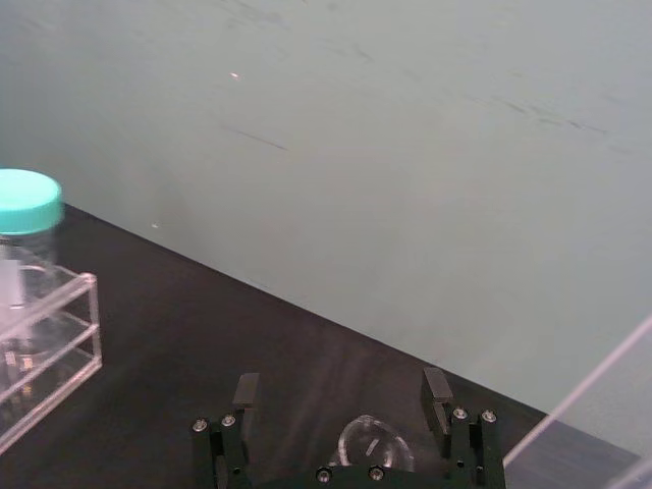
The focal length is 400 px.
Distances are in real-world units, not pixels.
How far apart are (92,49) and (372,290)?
0.661 m

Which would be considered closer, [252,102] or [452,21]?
[452,21]

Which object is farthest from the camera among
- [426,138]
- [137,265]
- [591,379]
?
[591,379]

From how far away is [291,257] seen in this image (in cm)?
79.2

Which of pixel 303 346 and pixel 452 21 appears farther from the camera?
pixel 452 21

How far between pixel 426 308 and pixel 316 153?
355 millimetres

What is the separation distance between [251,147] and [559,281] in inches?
21.99

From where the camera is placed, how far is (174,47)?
0.644 m

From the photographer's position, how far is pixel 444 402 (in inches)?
5.59

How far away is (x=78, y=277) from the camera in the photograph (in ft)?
0.671

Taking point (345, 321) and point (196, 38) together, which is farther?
point (345, 321)

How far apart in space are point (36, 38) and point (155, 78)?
0.241 meters

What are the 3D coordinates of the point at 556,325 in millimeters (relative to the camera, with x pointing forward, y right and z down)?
(688, 401, 138)

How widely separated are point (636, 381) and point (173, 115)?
0.938 metres

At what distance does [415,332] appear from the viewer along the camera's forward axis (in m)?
0.805

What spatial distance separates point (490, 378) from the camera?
80.3cm

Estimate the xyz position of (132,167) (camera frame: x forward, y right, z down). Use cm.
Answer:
(79.3, -38.0, -15.6)

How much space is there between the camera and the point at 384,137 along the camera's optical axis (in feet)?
2.021

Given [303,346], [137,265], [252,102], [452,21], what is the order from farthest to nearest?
[252,102] → [452,21] → [137,265] → [303,346]

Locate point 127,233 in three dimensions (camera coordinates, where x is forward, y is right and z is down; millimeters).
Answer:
(360, -177, -11)

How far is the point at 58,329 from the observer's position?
20.6 cm

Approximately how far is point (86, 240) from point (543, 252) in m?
0.619

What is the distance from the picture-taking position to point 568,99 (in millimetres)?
512
